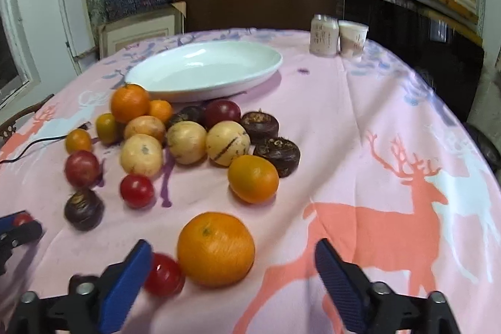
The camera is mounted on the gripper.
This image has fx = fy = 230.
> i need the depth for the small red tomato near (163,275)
The camera sees the small red tomato near (163,275) at a depth of 124 mm.
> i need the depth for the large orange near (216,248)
The camera sees the large orange near (216,248) at a depth of 117 mm.
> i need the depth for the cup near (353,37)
The camera sees the cup near (353,37) at a depth of 376 mm.
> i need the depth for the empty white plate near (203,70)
The camera sees the empty white plate near (203,70) at a depth of 367 mm.
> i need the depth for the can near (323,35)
The camera sees the can near (323,35) at a depth of 390 mm.
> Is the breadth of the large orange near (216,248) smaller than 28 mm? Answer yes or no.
No
